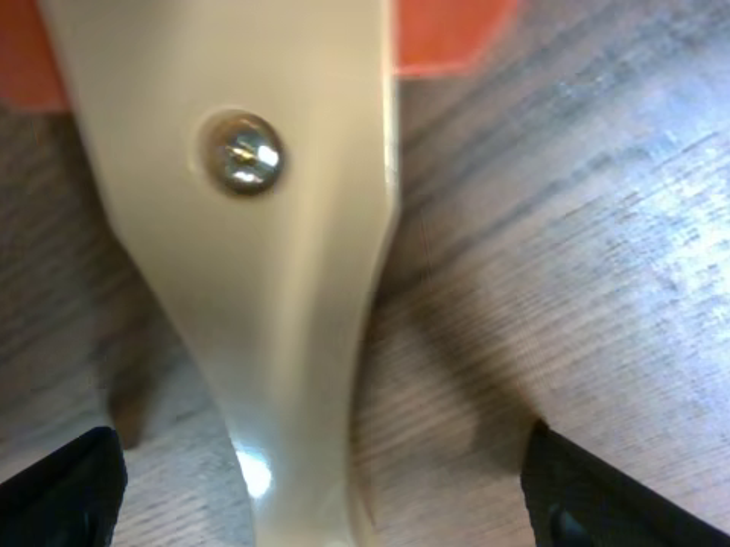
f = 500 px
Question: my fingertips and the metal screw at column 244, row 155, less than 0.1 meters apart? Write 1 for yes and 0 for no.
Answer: 1

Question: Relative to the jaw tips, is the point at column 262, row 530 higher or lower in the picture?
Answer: lower

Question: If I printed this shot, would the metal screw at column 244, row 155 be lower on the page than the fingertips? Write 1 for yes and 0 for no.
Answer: 0

